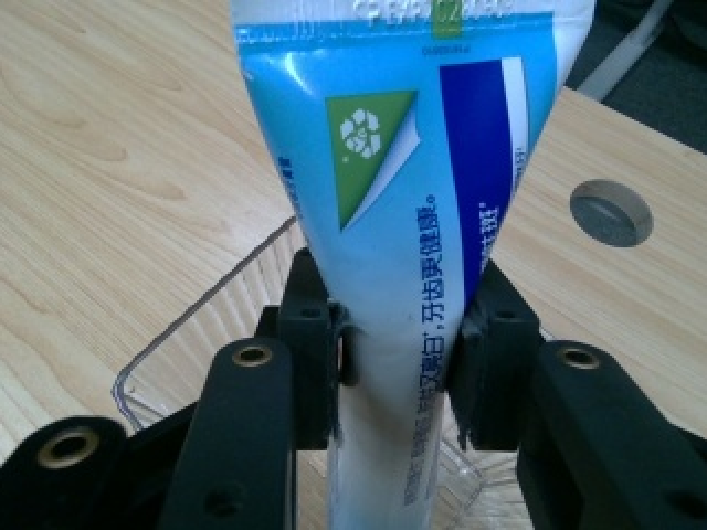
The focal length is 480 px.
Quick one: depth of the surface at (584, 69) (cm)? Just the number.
128.9

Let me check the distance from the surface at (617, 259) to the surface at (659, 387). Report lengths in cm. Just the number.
7.3

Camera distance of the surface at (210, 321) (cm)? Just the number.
22.8

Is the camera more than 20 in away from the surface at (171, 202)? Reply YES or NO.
NO.

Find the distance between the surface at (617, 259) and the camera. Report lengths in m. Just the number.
0.274

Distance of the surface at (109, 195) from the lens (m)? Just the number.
0.278

